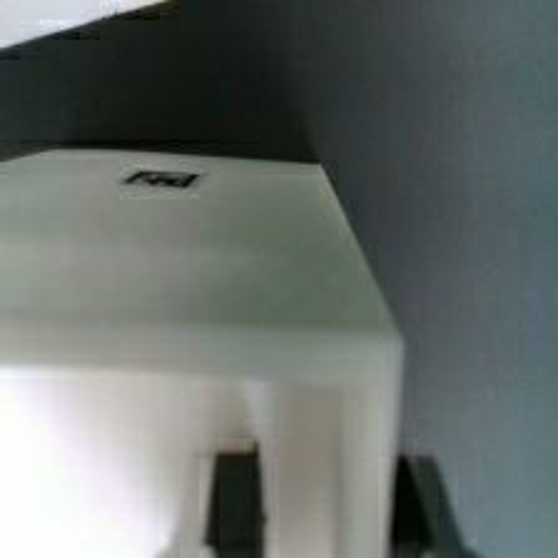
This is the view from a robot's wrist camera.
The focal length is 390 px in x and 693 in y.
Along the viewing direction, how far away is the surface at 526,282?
180 millimeters

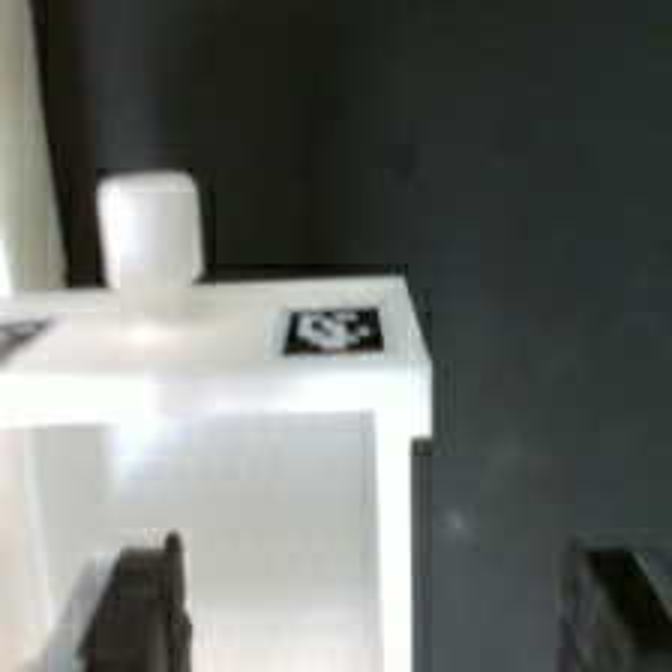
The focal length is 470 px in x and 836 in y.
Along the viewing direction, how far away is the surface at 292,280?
180 millimeters

